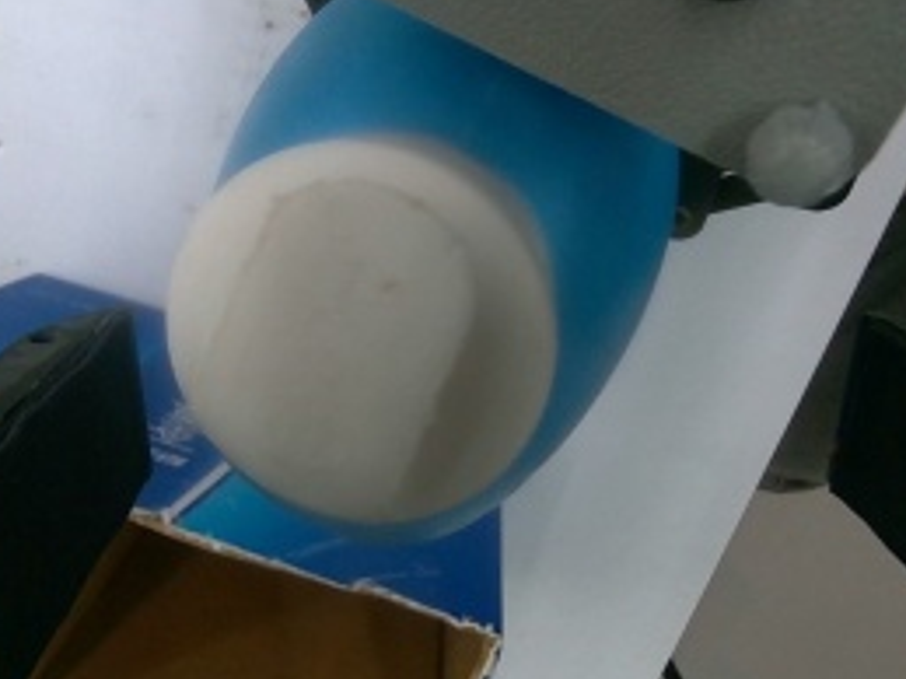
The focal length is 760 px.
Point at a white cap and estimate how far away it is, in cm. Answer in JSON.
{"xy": [365, 330], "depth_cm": 4.7}
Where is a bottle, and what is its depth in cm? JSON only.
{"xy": [418, 267], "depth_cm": 4.7}
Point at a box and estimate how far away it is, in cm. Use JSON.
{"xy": [243, 610], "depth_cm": 33.1}
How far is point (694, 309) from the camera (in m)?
0.360
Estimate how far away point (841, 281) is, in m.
0.351
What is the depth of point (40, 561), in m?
0.084
